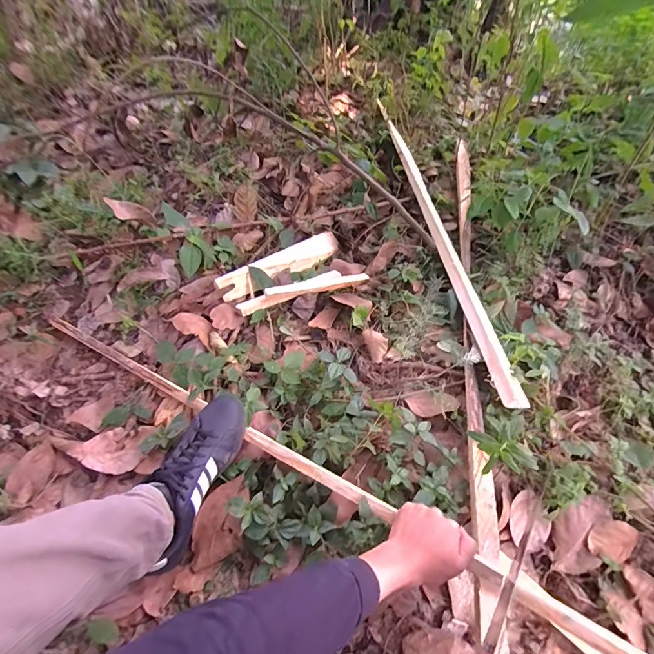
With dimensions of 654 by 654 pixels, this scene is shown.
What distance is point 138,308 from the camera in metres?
0.831

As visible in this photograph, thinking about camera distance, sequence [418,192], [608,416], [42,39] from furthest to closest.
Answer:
[42,39] → [418,192] → [608,416]

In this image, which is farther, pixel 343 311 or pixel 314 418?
pixel 343 311

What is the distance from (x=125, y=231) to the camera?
0.943 meters

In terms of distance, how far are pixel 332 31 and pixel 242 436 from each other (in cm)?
163.1

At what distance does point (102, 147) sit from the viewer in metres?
1.278

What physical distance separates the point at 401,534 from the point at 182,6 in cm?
232.3

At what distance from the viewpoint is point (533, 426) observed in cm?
67.8

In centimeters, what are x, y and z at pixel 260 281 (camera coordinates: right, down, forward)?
(-15.5, -10.6, 87.3)

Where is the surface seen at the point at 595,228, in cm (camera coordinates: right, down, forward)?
(70.6, -25.8, 98.7)

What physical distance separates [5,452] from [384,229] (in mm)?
907

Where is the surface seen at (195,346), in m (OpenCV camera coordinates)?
(-0.275, 0.041, 0.785)

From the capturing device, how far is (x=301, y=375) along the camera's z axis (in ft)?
2.400

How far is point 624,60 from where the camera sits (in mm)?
1541

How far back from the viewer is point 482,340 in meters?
0.735

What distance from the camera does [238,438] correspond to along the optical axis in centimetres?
64.3

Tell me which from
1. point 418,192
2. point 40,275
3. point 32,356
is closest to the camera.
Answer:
point 32,356

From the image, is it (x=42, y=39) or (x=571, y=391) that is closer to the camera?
(x=571, y=391)

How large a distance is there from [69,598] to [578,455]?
2.396ft

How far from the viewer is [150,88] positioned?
1.433 m

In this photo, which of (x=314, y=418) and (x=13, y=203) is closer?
(x=314, y=418)

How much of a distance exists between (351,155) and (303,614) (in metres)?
1.080

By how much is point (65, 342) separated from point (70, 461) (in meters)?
0.294
